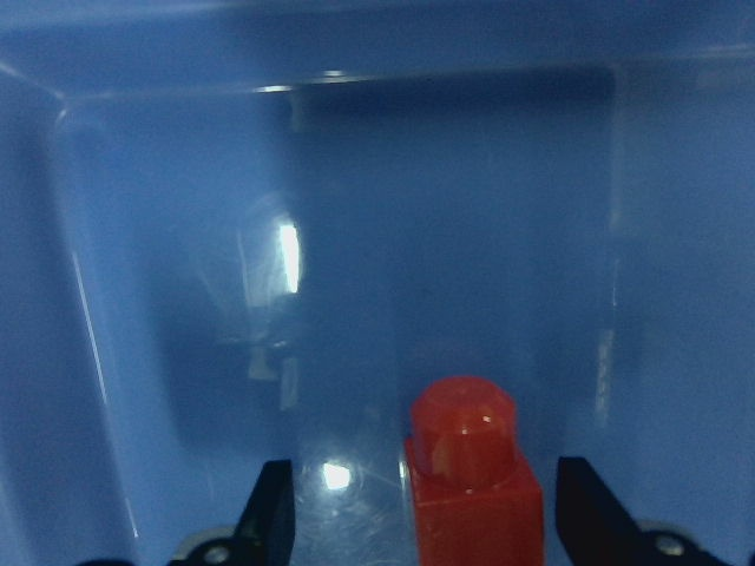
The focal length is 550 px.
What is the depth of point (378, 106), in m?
0.16
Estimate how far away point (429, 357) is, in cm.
18.1
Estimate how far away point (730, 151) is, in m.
0.17
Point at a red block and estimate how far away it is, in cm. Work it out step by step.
Location: (473, 478)
Edges: (406, 473), (531, 470)
Span in the image = sqrt((531 - 406)^2 + (473 - 470)^2) = 125 px
Physical span: about 3.7 cm
Depth = focal length * physical span / span in the image = 550 * 3.7 / 125 = 16.3 cm
